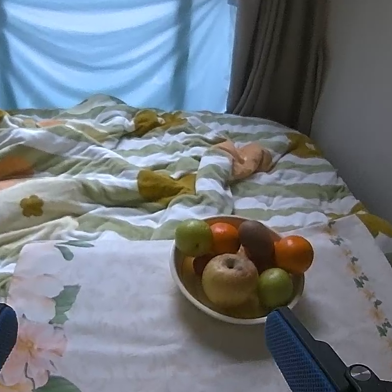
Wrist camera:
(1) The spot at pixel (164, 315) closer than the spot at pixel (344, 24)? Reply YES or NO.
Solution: YES
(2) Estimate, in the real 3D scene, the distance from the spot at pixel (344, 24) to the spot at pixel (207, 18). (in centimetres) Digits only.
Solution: 68.4
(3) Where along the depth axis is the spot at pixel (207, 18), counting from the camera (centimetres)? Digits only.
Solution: 138.5
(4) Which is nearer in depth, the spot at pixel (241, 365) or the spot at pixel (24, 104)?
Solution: spot at pixel (241, 365)
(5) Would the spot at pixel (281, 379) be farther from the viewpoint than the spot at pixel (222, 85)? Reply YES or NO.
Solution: NO
